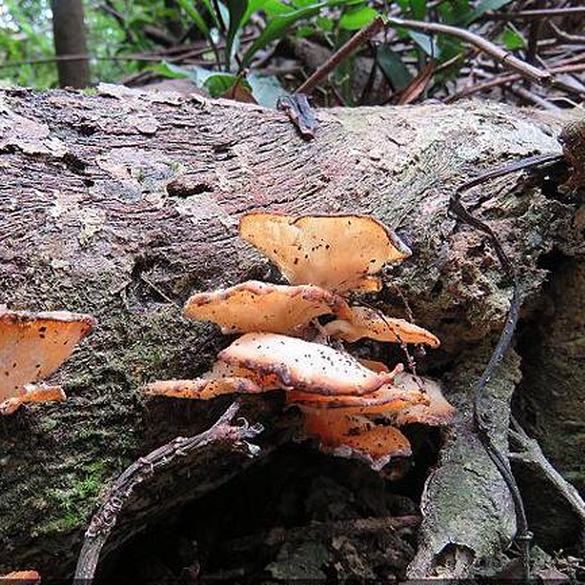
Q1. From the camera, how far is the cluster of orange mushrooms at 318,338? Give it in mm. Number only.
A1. 309

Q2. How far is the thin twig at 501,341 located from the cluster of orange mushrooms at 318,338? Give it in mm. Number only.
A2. 76

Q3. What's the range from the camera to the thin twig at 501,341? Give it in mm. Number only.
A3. 329

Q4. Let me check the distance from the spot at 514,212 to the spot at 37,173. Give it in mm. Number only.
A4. 193

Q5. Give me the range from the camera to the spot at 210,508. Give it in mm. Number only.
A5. 371

